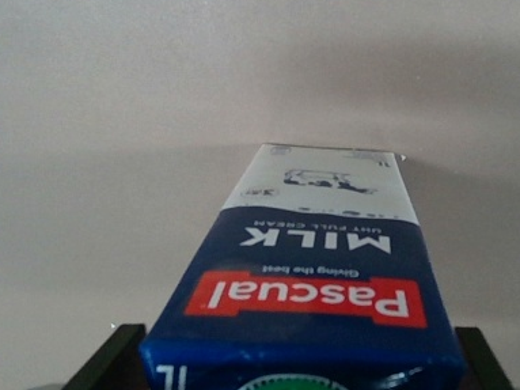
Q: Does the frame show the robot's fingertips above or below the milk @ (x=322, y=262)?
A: Below
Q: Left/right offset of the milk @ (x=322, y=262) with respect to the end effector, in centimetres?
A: Right: 0.7cm
